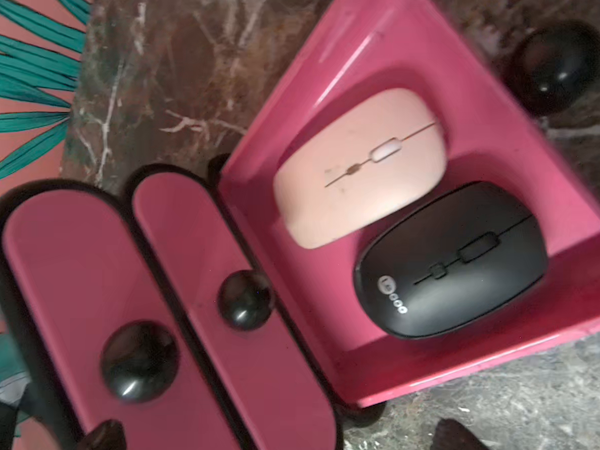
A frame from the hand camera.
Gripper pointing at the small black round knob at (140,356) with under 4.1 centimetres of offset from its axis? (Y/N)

N

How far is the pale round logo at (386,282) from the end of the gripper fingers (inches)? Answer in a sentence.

The pale round logo at (386,282) sits 4.3 inches from the gripper's fingertips.

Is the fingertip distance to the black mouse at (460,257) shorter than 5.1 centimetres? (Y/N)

N

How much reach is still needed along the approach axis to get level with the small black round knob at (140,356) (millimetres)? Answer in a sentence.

In the pointing direction, the distance still to close between the jaws and the small black round knob at (140,356) is 36 millimetres.

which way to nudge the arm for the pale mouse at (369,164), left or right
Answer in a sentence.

Relative to the gripper, the pale mouse at (369,164) is on the right.

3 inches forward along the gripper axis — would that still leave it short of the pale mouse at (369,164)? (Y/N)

Y

